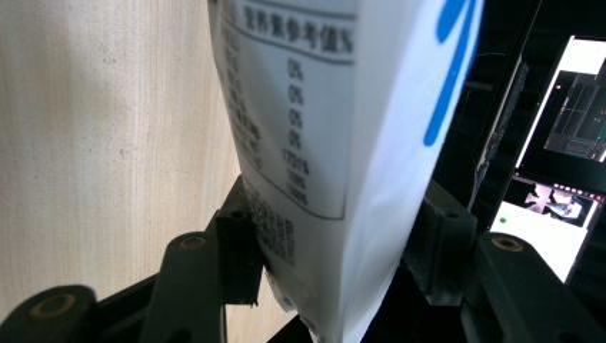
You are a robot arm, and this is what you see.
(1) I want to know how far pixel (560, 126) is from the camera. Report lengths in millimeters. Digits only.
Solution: 1283
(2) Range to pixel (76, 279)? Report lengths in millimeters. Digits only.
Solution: 174
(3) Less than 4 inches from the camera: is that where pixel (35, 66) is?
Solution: no
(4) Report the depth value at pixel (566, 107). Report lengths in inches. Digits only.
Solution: 49.5
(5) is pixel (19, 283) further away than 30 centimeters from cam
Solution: no
